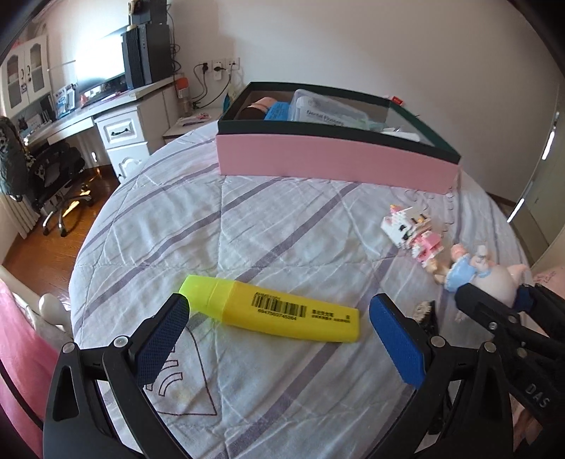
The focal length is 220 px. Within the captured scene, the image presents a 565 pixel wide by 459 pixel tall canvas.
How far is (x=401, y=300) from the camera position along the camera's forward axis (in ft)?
0.41

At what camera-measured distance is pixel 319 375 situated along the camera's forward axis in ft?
0.31

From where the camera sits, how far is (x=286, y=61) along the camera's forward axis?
99.2cm

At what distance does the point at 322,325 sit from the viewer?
0.10m

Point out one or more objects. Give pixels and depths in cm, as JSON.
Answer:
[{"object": "yellow highlighter", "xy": [272, 311], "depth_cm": 10.8}, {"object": "striped white quilt", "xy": [247, 226], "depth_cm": 16.5}]

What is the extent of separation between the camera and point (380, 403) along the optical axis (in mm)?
81

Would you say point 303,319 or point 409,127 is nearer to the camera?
point 303,319

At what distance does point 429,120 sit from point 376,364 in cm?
176.4

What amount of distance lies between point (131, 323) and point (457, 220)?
313 millimetres

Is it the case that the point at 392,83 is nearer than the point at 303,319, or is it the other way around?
the point at 303,319

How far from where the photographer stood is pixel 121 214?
0.545 feet

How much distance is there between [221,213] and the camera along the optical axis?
173 millimetres

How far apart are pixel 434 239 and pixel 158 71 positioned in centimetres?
134.0

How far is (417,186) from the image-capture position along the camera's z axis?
0.21 metres

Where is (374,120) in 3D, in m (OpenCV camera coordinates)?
(0.194, -0.225, 0.364)

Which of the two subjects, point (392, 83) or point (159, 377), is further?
point (392, 83)

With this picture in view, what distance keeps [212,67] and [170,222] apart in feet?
4.37

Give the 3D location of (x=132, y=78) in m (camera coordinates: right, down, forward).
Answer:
(-0.759, -0.801, 0.725)
